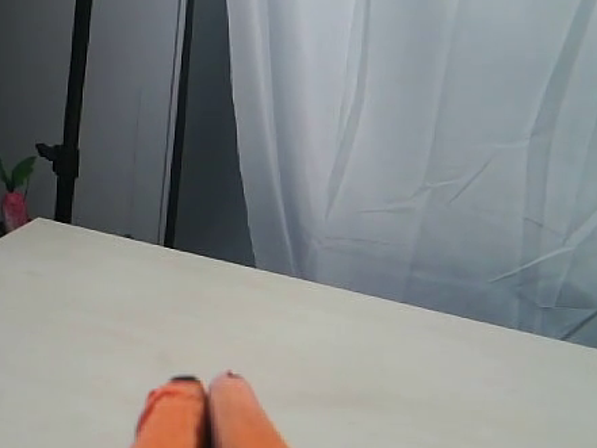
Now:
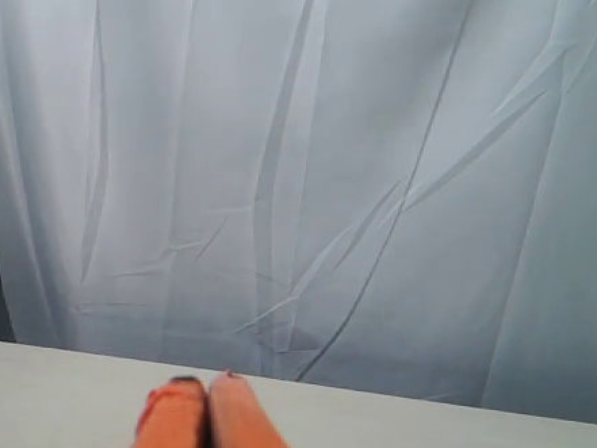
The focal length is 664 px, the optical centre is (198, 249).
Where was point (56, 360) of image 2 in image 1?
[300, 290]
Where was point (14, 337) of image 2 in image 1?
[254, 262]
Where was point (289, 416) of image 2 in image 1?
[556, 377]
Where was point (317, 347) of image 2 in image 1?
[591, 306]
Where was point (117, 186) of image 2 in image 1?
[372, 116]
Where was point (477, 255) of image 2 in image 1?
out of view
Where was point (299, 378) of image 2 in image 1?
[566, 337]
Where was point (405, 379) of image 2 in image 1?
out of view
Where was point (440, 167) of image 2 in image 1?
out of view
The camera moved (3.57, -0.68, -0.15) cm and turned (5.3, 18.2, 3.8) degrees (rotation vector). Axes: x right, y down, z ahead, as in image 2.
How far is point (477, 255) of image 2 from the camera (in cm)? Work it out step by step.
Match in image 1: out of view, so can't triangulate
Depth: about 77.9 cm
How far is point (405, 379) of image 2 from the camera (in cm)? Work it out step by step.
Match in image 1: out of view, so can't triangulate
Depth: about 82.1 cm
